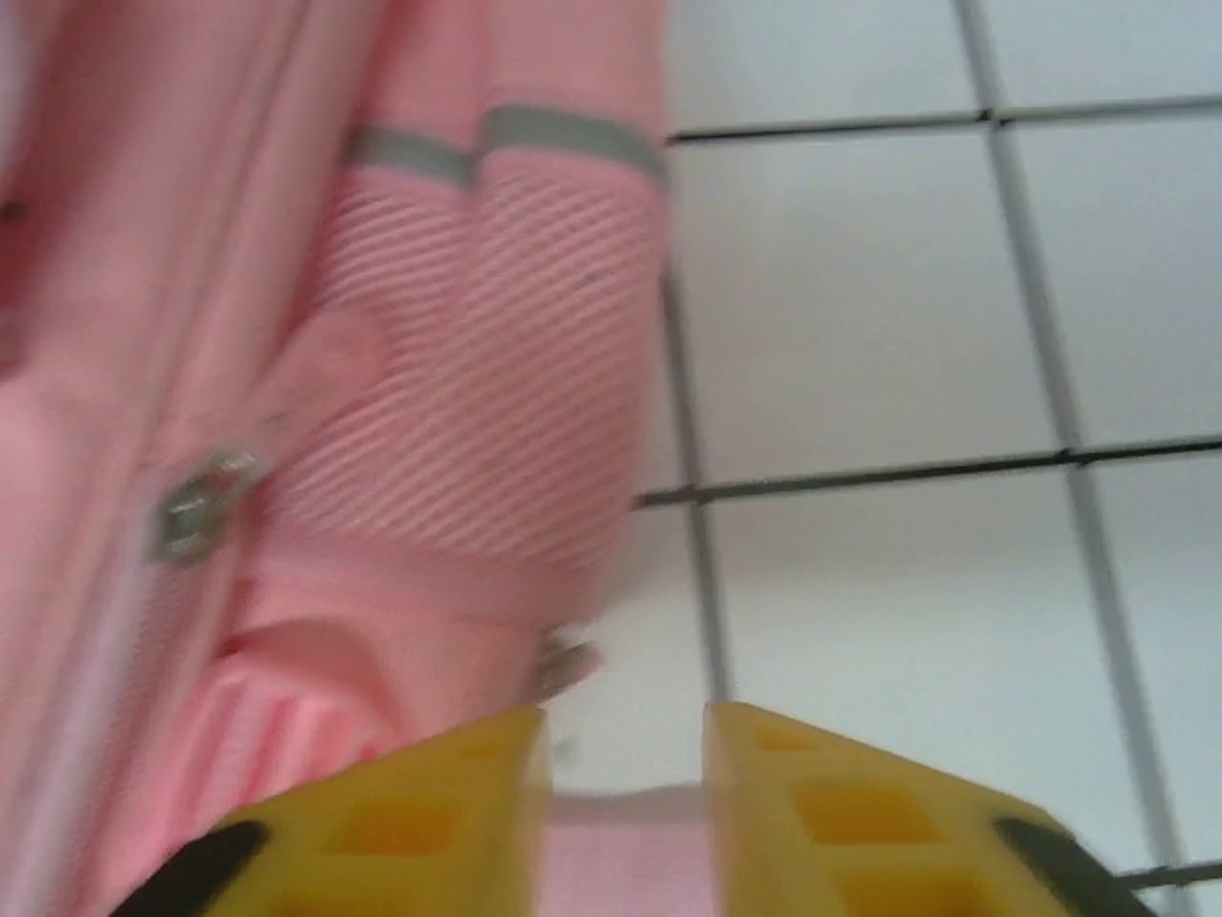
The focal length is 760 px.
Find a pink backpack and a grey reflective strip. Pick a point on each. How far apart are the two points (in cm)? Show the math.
Pink backpack: pixel (319, 467), depth ~ 12.7 cm
Grey reflective strip: pixel (510, 125), depth ~ 14.1 cm
Offset in the image plane ~ 7.1 cm
Depth offset = 14.1 - 12.7 = 1.4 cm
Distance = sqrt(offset in the image plane**2 + depth offset**2) = sqrt(7.1**2 + 1.4**2) = 7.2 cm
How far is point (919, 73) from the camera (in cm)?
21.7
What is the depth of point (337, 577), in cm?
12.7
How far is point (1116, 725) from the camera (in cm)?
18.0
